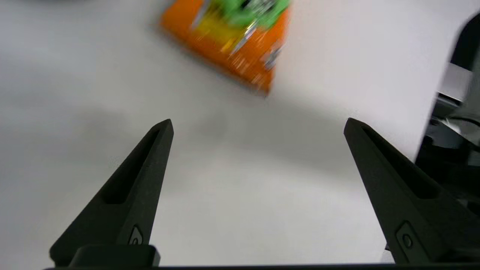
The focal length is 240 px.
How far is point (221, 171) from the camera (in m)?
0.230
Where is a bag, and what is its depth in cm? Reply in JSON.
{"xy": [232, 37], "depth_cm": 21.0}
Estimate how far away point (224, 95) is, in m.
0.229
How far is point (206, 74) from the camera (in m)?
0.226
